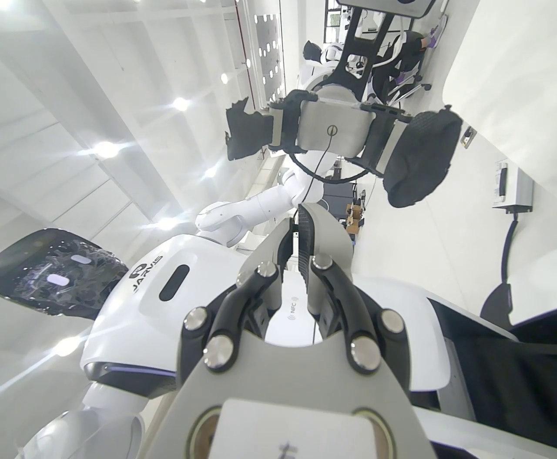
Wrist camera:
Between point (403, 202) and point (156, 129), what's closest to the camera?
point (403, 202)
How far is the like sticker at (283, 435) from me, looking through this camera, in cm?
5
Point (79, 81) or point (188, 258), farther from camera?
point (79, 81)
